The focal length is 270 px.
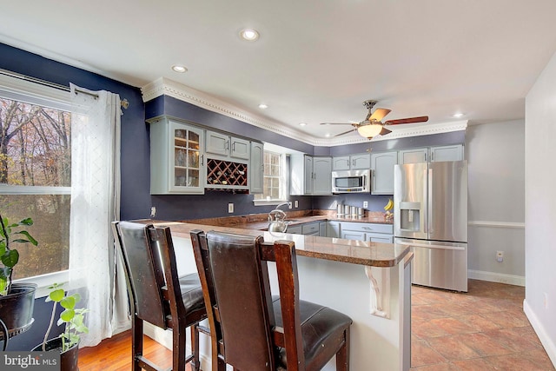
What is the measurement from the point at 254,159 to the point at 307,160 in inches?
65.2

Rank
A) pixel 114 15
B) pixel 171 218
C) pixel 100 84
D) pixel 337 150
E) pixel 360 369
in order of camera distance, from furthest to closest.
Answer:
pixel 337 150, pixel 171 218, pixel 100 84, pixel 114 15, pixel 360 369

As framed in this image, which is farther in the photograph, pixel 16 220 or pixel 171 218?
pixel 171 218

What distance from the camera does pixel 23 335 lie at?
6.79ft

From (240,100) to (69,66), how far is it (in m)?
1.64

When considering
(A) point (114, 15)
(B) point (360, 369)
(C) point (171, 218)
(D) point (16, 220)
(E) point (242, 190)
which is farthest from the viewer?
(E) point (242, 190)

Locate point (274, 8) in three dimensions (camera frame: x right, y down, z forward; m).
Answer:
(-0.02, -1.08, 1.61)

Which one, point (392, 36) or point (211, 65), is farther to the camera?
point (211, 65)

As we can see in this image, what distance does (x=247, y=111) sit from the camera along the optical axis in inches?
142

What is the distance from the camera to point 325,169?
5285 mm

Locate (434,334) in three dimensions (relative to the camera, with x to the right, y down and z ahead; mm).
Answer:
(1512, 1432, 2555)

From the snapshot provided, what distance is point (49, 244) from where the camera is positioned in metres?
2.28

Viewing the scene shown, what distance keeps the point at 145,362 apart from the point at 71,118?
203 cm

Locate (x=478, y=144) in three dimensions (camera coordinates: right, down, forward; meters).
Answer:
(3.23, -0.66, 4.28)

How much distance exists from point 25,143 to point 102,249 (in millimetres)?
1054

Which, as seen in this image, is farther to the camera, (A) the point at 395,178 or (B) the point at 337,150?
(B) the point at 337,150

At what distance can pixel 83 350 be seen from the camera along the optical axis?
2299mm

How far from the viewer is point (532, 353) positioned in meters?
2.25

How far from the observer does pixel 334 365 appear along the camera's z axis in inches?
58.9

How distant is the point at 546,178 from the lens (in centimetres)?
227

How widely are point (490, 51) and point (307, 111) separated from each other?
2.00m

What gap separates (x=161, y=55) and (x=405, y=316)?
253 centimetres

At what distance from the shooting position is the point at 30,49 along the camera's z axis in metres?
2.09
